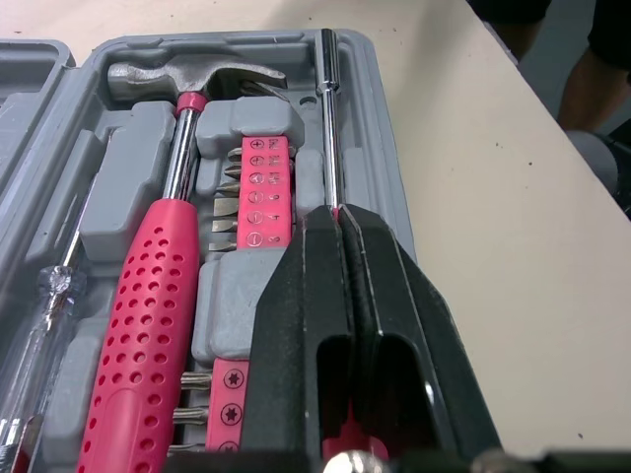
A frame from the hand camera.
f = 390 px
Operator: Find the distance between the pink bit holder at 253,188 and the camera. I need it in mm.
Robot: 115 millimetres
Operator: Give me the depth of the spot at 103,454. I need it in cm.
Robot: 7.5 centimetres
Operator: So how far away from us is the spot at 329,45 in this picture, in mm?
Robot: 150 millimetres
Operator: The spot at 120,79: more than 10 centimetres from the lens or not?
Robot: yes
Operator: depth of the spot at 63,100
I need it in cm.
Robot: 14.6 centimetres
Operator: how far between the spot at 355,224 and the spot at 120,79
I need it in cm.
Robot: 12.5 centimetres
